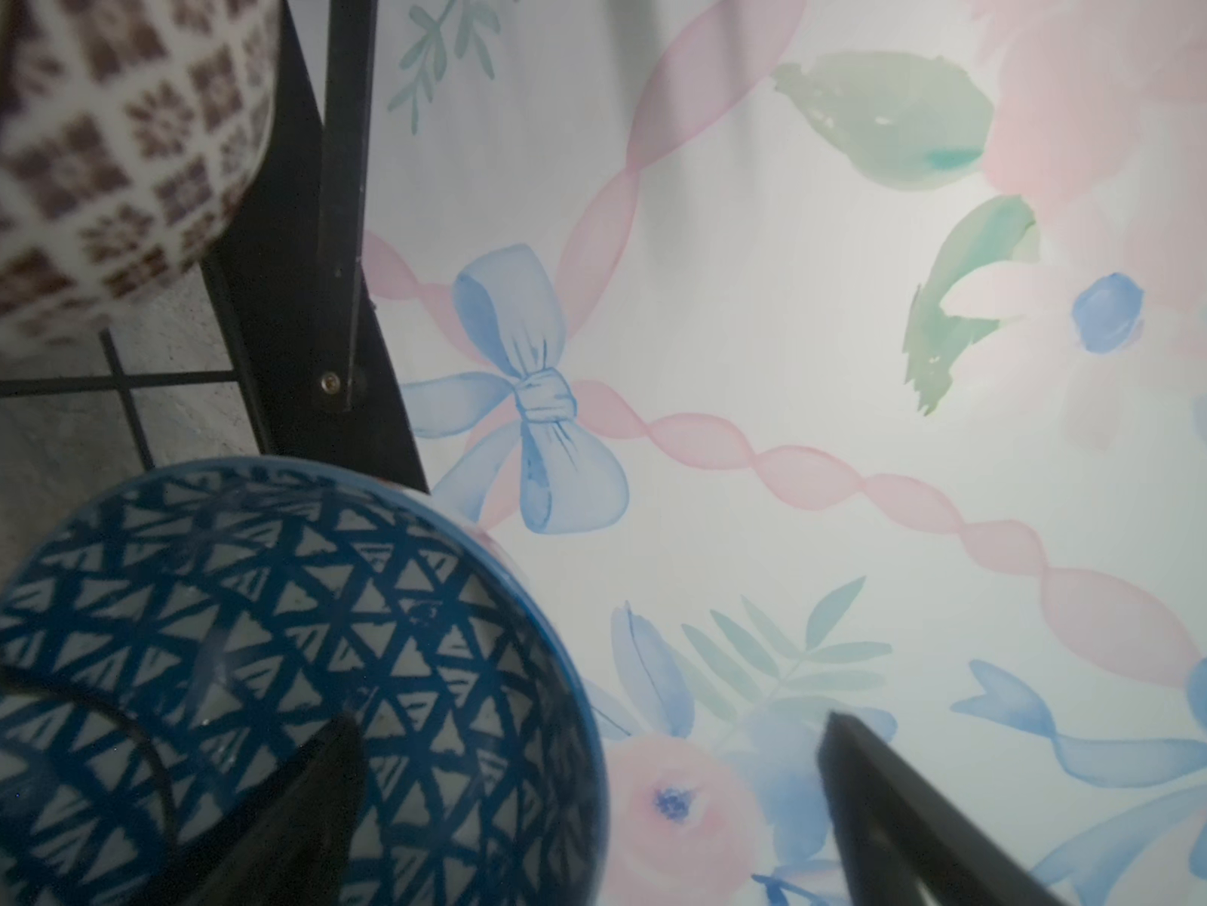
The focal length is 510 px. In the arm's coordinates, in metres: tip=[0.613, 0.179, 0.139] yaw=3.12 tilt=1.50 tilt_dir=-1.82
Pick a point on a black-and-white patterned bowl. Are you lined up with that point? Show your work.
Black-and-white patterned bowl: at (66, 157)
Where the gripper would land if lowered straight down: (557, 746)
Error right in the picture ≈ -0.099 m
Error up in the picture ≈ 0.014 m
Picture right, in the arm's axes = (cos(yaw), sin(yaw)) = (cos(3.12), sin(3.12)) = (-1.000, 0.022)
Picture up, in the arm's axes = (-sin(yaw), cos(yaw)) = (-0.022, -1.000)
Move = error right × picture right + error up × picture up = -0.099 × (-1.000, 0.022) + 0.014 × (-0.022, -1.000) = (0.099, -0.016) m
Target = tip + move = (0.613, 0.179) + (0.099, -0.016) = (0.712, 0.163) m
Length of the move = √(0.099² + (-0.016)²) = 0.100 m
Lined up (within 0.02 m)? 0.100 ≥ 0.02, so no
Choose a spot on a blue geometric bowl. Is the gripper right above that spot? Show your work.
Blue geometric bowl: at (262, 668)
Where the gripper would land if lowered straight down: (557, 746)
Error right in the picture ≈ -0.001 m
Error up in the picture ≈ 0.028 m
Picture right, in the arm's axes = (cos(yaw), sin(yaw)) = (cos(3.12), sin(3.12)) = (-1.000, 0.022)
Picture up, in the arm's axes = (-sin(yaw), cos(yaw)) = (-0.022, -1.000)
Move = error right × picture right + error up × picture up = -0.001 × (-1.000, 0.022) + 0.028 × (-0.022, -1.000) = (0.000, -0.028) m
Target = tip + move = (0.613, 0.179) + (0.000, -0.028) = (0.613, 0.151) m
Length of the move = √(0.000² + (-0.028)²) = 0.028 m
Lined up (within 0.02 m)? 0.028 ≥ 0.02, so no
